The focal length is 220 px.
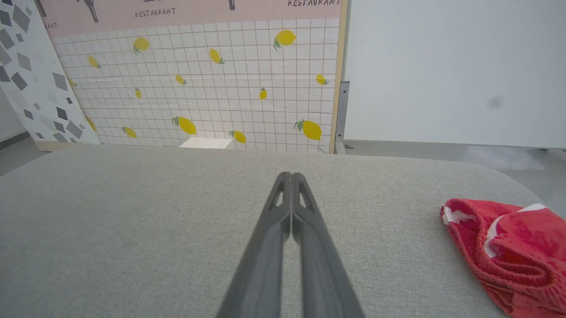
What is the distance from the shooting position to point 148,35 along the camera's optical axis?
85.6 centimetres

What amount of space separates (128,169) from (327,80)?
703mm

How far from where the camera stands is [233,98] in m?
0.935

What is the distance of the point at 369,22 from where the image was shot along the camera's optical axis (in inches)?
34.45

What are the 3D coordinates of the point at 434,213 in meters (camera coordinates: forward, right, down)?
(0.293, 0.204, 0.076)

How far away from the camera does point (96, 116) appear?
1.115m

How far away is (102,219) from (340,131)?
99.9cm

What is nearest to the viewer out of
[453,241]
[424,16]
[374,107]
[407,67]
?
[453,241]

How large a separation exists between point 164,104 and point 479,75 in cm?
139.4

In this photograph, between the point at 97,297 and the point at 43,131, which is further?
the point at 43,131

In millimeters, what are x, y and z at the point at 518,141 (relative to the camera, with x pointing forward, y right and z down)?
(1008, 1125, -79)

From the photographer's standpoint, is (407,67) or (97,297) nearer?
(97,297)

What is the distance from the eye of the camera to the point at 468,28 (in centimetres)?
82.5

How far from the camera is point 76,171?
1.392 ft

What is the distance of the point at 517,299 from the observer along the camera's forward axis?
0.175 metres

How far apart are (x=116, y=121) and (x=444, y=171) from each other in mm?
1373

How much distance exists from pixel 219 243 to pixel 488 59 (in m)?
1.213

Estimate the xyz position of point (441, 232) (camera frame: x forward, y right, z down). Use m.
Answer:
(0.266, 0.196, 0.092)

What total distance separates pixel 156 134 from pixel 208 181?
917mm

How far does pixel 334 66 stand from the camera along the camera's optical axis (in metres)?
0.806

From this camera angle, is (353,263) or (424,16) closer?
(353,263)

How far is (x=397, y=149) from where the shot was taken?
113.4cm

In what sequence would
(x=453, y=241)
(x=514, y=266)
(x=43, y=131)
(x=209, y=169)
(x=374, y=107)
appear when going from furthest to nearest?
(x=43, y=131)
(x=374, y=107)
(x=209, y=169)
(x=453, y=241)
(x=514, y=266)
